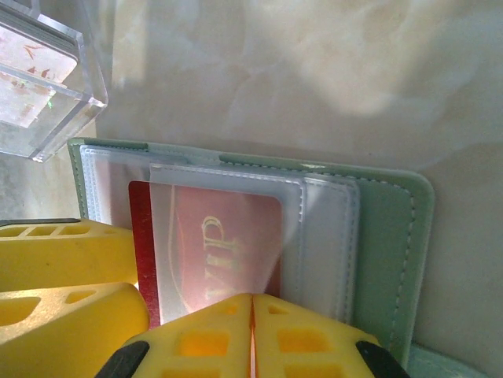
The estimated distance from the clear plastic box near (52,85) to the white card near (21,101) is 31 mm.
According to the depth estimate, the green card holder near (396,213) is 68 mm from the camera.
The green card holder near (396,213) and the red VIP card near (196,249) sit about 60 mm from each other.
